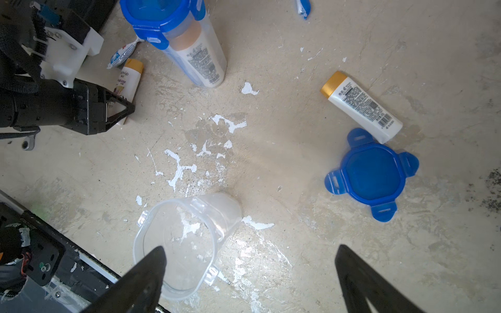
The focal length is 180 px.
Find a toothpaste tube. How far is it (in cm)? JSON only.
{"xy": [124, 52], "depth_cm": 34.3}
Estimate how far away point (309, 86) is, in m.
0.294
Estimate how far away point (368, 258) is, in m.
0.255
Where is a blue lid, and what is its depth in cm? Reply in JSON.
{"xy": [373, 172], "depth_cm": 26.0}
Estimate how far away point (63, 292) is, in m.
0.325
